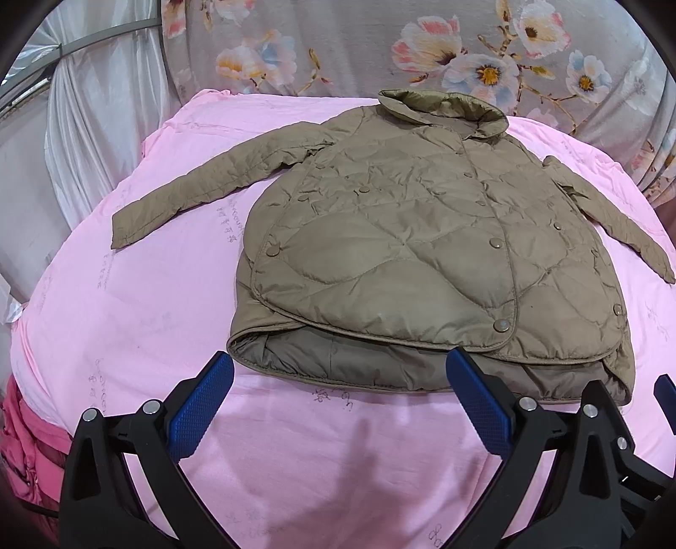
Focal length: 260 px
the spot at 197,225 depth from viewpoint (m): 0.31
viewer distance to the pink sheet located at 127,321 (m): 0.23
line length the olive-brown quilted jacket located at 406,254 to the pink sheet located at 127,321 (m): 0.32
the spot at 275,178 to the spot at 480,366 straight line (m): 0.36
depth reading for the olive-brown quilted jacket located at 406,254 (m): 0.21
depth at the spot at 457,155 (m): 0.36
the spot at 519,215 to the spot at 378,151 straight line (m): 0.23
